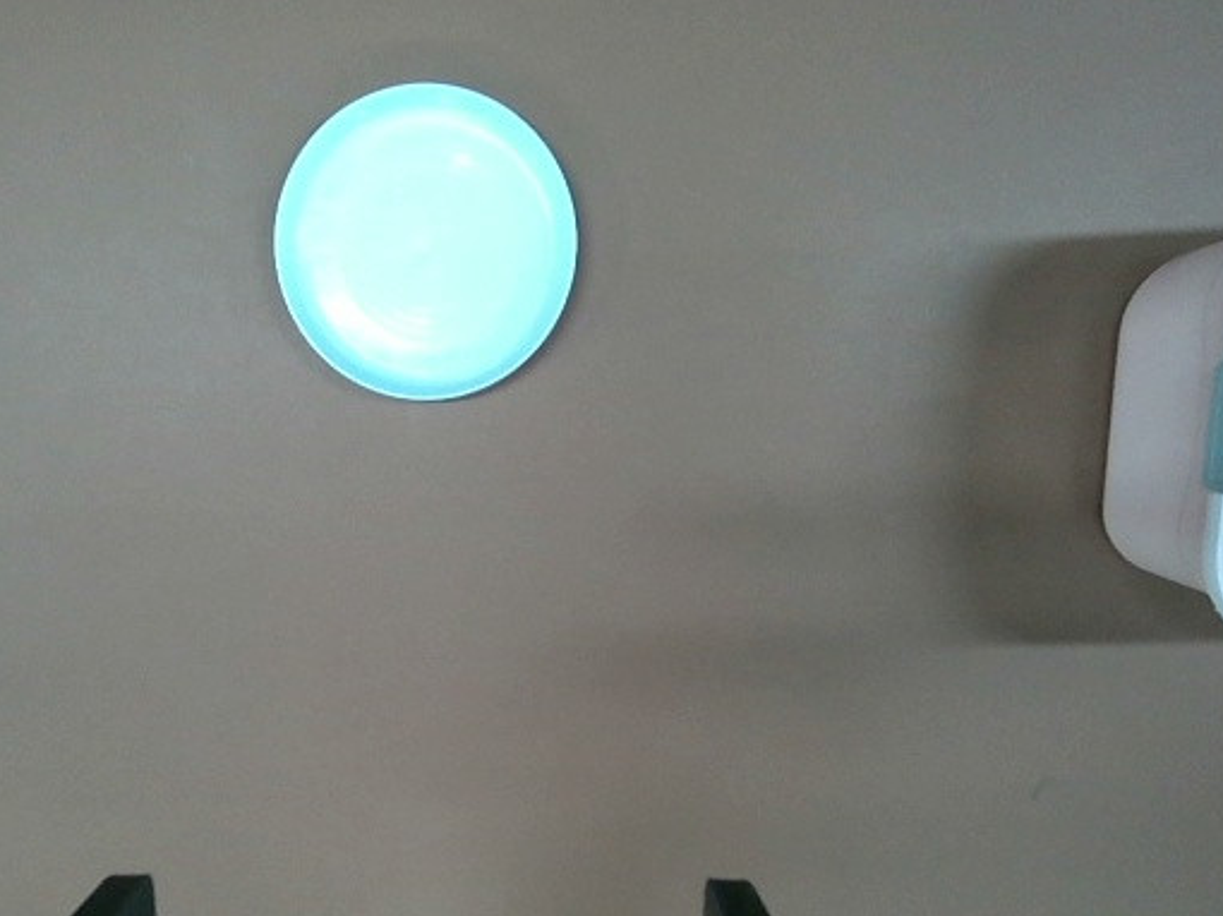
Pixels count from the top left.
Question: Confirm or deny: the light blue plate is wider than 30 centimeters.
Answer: No

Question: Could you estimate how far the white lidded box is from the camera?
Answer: About 49.2 centimeters

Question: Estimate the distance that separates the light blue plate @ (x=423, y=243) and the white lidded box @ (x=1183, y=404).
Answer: About 43.5 centimeters

